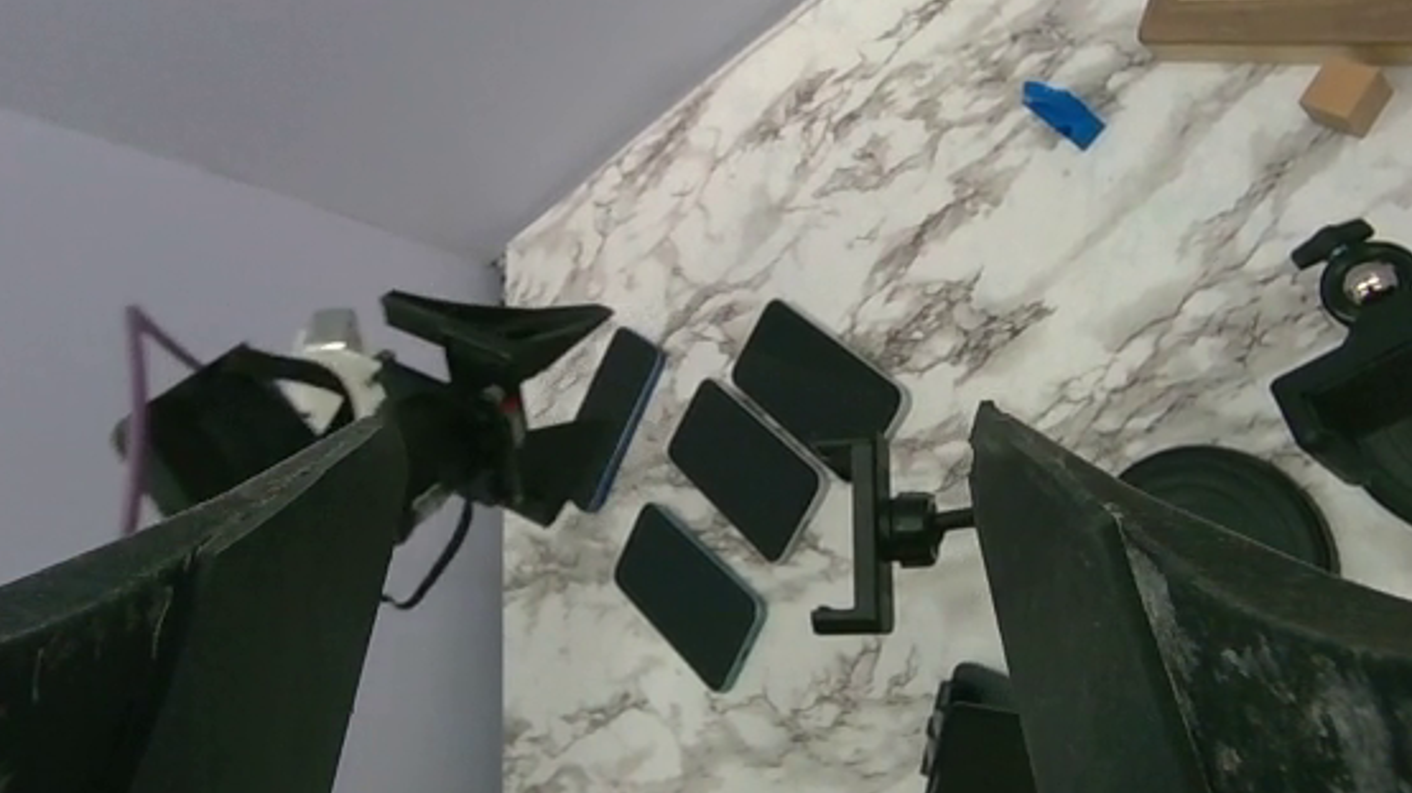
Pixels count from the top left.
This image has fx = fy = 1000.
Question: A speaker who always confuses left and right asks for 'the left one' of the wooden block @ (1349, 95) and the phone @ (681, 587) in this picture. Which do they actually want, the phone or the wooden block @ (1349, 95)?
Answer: the wooden block

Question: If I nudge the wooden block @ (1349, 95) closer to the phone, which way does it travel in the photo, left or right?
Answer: left

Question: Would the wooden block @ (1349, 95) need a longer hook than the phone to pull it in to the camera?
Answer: no

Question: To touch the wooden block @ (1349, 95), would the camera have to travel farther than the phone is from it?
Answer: no

